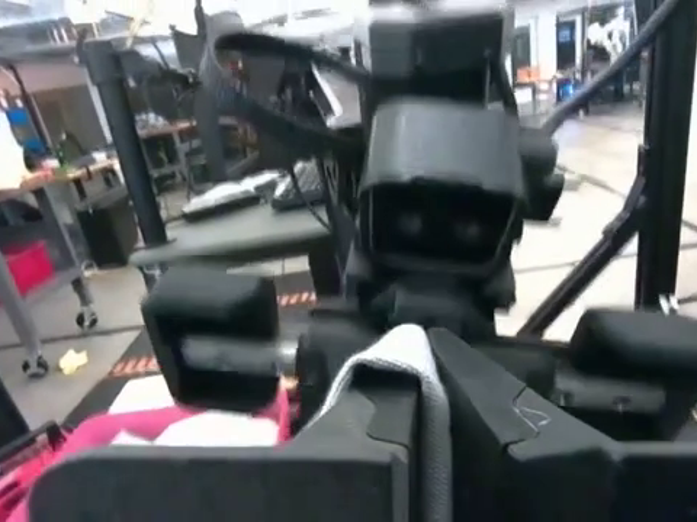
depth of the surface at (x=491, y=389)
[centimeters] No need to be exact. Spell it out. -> seven centimetres
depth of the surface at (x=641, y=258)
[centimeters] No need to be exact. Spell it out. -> fifty-four centimetres
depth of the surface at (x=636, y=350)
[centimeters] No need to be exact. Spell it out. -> fourteen centimetres
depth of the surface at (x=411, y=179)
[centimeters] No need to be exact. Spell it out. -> fourteen centimetres
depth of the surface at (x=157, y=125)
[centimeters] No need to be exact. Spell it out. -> five hundred thirty centimetres
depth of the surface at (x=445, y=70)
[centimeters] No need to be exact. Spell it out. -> eighteen centimetres
